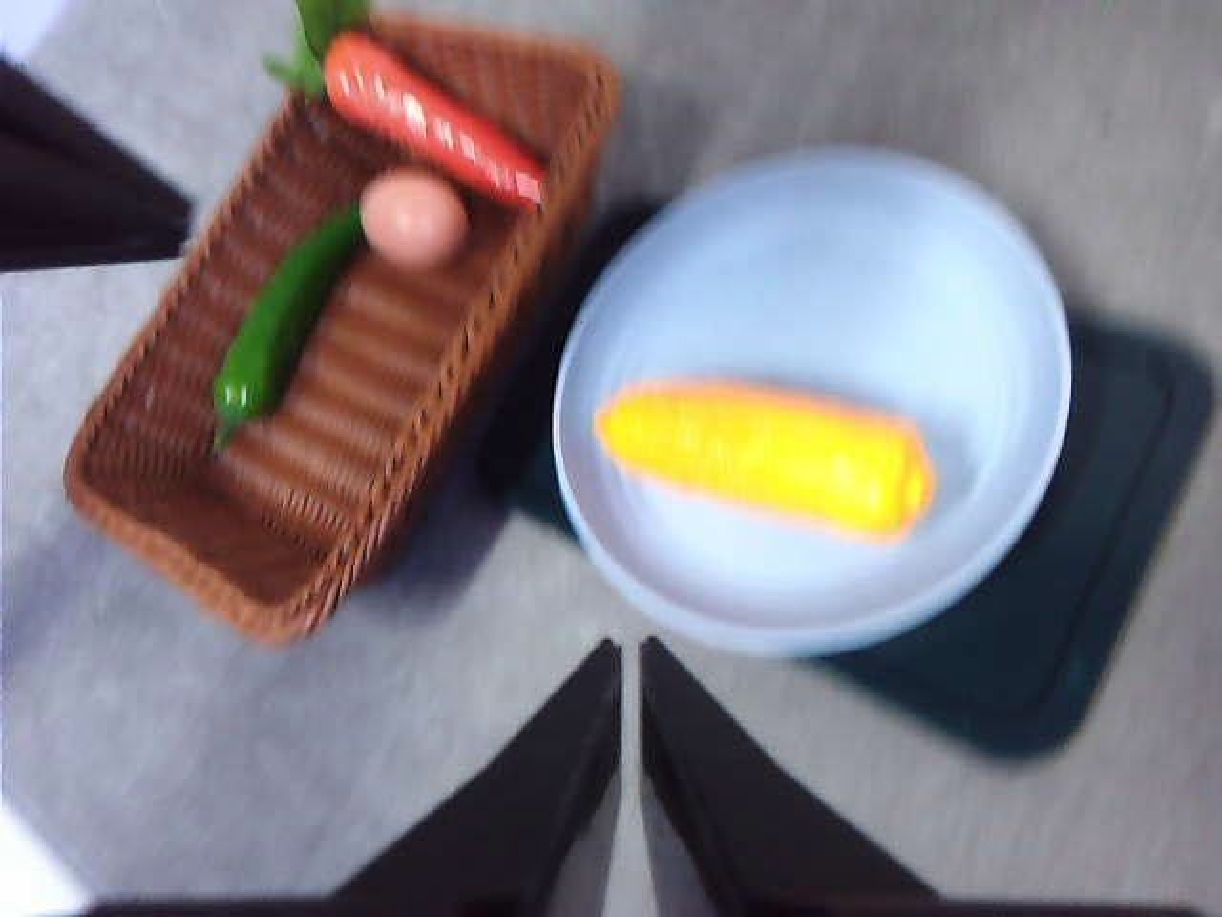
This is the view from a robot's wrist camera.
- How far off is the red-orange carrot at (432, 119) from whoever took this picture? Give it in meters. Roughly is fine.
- About 0.43 m.
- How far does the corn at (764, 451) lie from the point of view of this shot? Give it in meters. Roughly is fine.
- About 0.31 m.
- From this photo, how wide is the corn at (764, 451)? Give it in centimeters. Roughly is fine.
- About 5 cm.
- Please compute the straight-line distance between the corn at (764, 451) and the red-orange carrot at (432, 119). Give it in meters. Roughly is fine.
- About 0.25 m.
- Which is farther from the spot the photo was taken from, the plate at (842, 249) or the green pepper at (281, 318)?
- The green pepper.
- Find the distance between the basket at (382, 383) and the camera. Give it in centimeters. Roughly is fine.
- About 44 cm.
